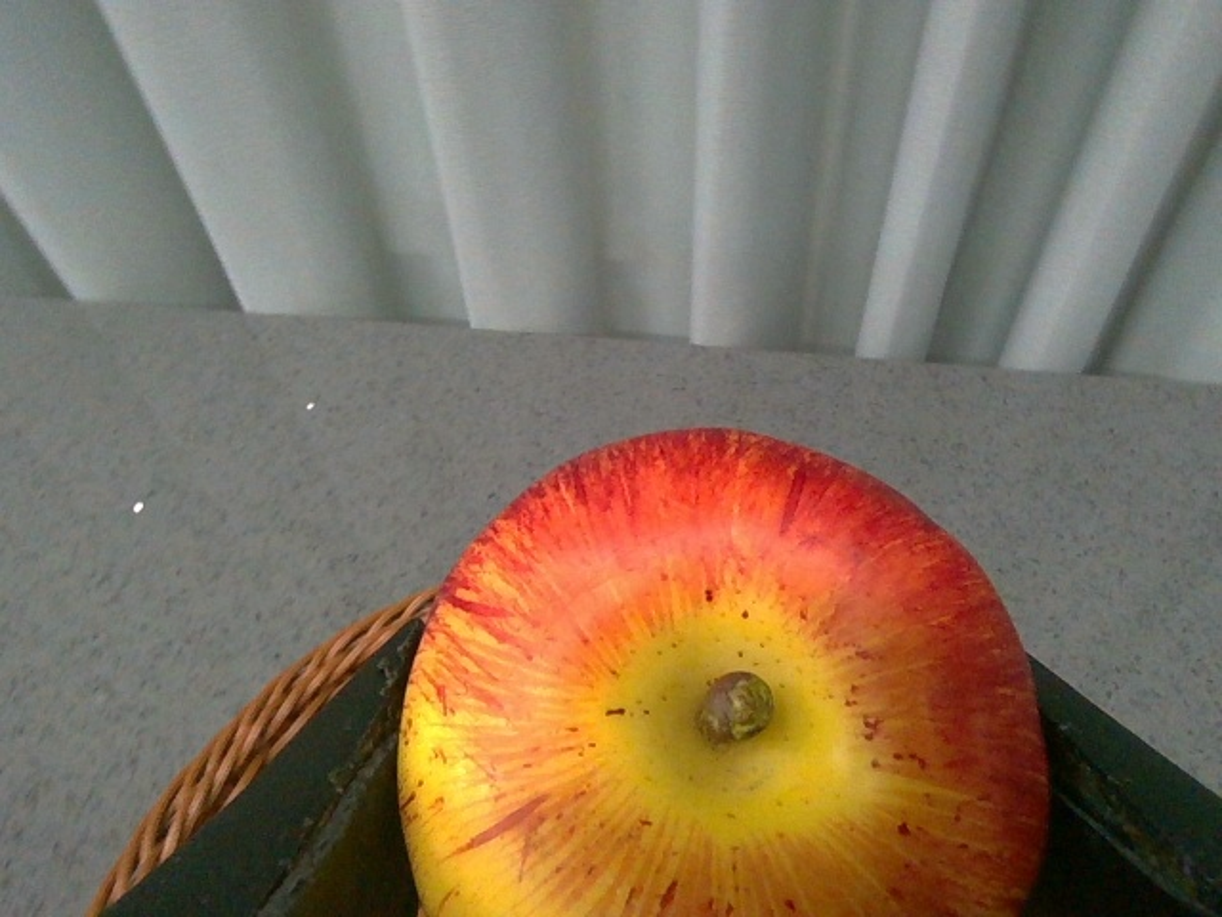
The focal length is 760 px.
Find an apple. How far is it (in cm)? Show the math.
Pixel: (718, 682)
Endpoints: (411, 673), (1030, 673)
Span in the image = 1030 - 411 = 619 px
True span ≈ 5.9 cm
Distance = focal length * true span / span in the image = 760 * 5.9 / 619 = 7.2 cm
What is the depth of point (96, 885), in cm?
26.0
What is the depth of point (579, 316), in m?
0.493
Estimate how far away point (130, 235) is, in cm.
51.3
